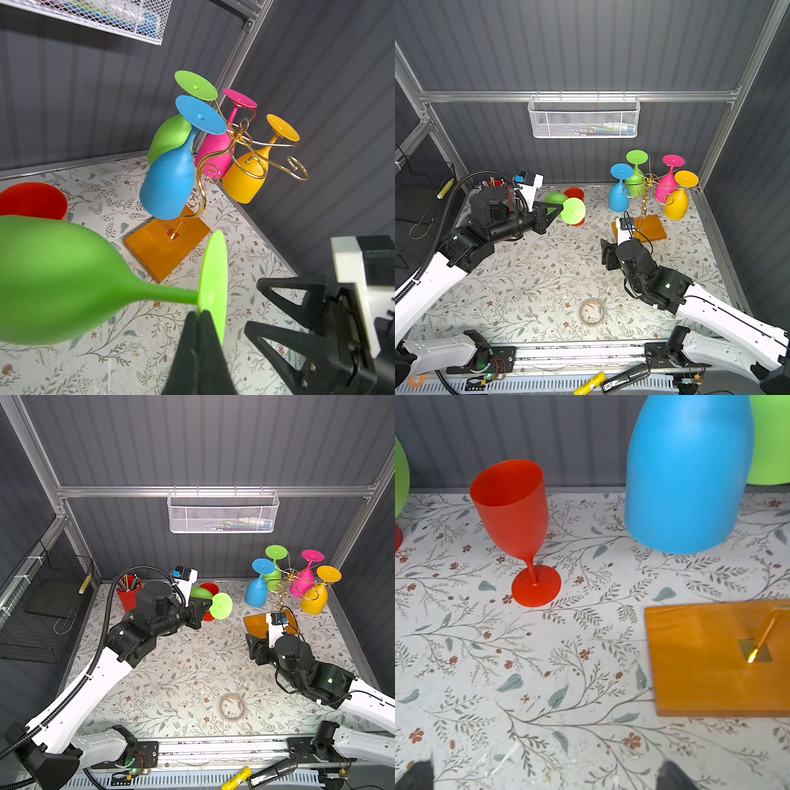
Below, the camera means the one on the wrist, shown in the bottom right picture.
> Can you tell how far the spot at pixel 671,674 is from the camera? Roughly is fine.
36cm.
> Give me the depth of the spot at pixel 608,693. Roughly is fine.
37cm.
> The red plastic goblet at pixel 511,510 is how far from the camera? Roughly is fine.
33cm.
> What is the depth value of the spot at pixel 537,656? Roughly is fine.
41cm.
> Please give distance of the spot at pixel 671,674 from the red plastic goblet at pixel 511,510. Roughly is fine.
23cm.
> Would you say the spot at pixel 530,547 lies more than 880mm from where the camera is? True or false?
False.
